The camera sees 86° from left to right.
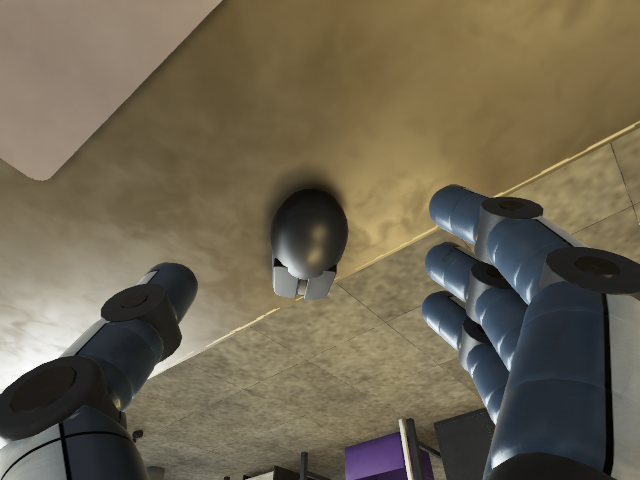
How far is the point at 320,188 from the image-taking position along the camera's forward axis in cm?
25.8

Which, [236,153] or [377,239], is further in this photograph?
[377,239]

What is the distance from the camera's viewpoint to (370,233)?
28.6cm

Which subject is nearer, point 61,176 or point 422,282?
point 61,176

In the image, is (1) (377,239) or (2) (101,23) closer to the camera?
(2) (101,23)

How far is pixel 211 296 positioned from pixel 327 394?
6.385 ft

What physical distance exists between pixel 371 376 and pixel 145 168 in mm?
1913

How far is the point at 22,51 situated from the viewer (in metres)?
0.196

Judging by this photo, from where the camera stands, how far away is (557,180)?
110.3 cm

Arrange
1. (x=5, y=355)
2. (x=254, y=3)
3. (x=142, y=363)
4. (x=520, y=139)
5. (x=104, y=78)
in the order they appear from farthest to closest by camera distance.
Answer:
(x=5, y=355)
(x=520, y=139)
(x=104, y=78)
(x=254, y=3)
(x=142, y=363)

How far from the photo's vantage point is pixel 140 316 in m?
0.103

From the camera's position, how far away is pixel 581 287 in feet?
0.212

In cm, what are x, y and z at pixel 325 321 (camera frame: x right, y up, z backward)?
(2.5, -37.7, -159.8)

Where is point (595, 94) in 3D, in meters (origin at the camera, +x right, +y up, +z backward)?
(0.170, 0.090, -0.213)

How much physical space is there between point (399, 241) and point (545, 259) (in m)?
0.219

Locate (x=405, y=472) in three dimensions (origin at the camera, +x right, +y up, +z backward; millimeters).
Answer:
(649, -1765, -2625)

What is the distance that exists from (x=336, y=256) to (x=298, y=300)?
0.100m

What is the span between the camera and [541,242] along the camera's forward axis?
0.264 feet

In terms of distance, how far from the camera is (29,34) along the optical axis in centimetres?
19.0

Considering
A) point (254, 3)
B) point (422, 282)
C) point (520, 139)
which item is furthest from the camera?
point (422, 282)

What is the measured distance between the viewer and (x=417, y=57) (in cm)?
20.0

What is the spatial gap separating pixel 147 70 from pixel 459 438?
2.578 m

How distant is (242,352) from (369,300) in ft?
2.434
